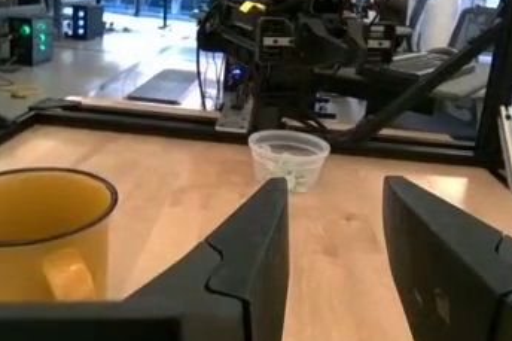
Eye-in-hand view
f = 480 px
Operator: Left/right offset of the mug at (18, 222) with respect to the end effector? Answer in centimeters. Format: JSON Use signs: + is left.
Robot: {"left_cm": 21.7}
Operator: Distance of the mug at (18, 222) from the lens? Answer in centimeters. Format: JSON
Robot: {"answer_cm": 36.7}
